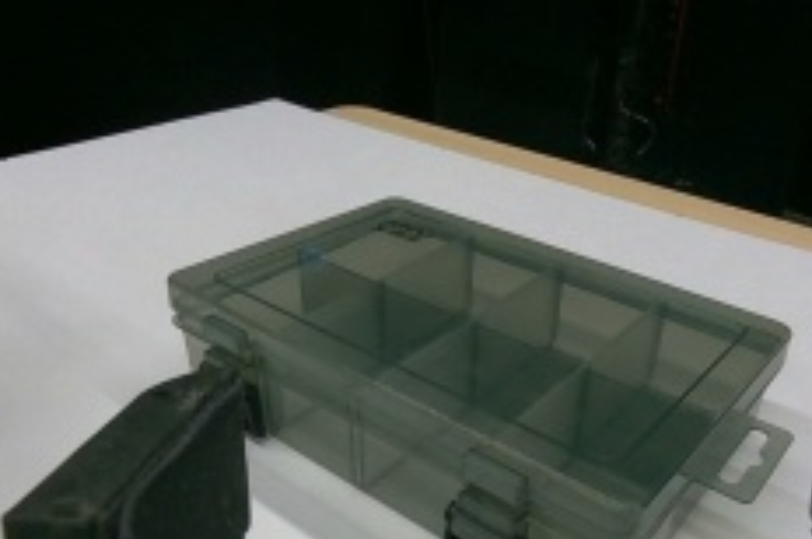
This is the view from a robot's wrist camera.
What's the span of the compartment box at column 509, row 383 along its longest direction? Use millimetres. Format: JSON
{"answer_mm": 211}
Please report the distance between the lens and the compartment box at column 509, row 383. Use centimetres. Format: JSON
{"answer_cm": 28}
